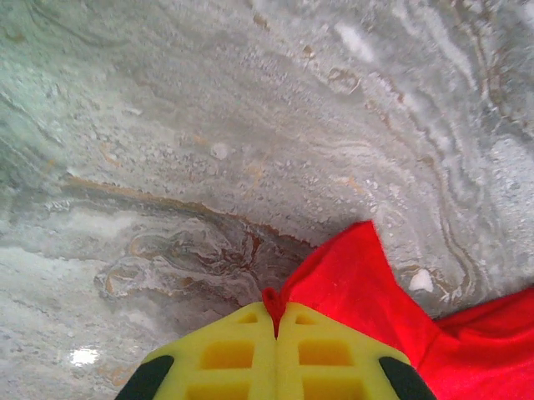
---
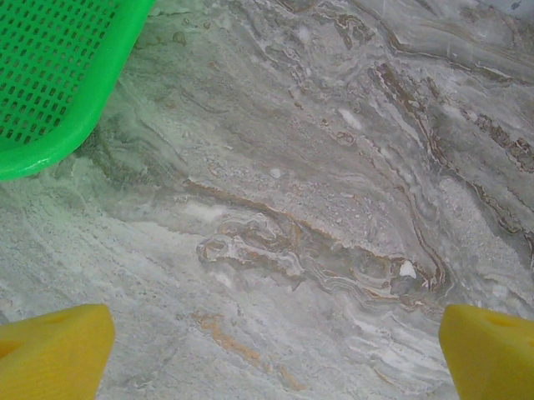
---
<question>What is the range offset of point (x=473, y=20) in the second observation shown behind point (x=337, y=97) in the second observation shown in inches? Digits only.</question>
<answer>3.7</answer>
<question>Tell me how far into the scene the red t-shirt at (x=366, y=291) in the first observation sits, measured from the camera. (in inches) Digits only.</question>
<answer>8.8</answer>
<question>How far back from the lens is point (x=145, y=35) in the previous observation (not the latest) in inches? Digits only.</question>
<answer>7.2</answer>
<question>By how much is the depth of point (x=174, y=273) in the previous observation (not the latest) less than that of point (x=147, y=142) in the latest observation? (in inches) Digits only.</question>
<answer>3.8</answer>
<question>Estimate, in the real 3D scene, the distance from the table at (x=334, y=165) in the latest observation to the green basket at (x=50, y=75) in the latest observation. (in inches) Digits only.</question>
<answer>11.0</answer>
